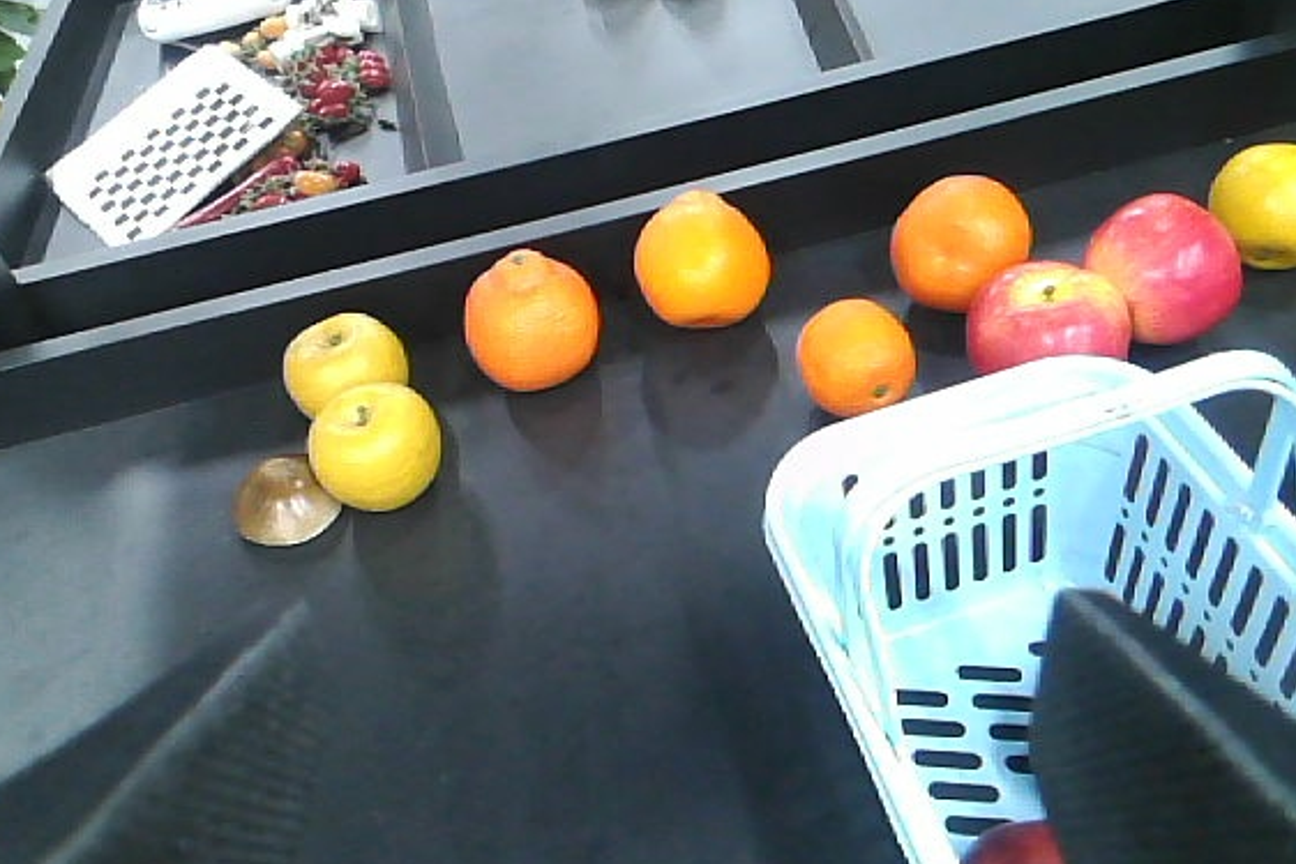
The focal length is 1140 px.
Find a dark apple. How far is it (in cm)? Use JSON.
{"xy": [1036, 309], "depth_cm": 66.3}
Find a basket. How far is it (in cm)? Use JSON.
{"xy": [932, 517], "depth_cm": 56.7}
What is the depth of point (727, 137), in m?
0.908
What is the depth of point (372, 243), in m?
0.904
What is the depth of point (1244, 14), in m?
0.891
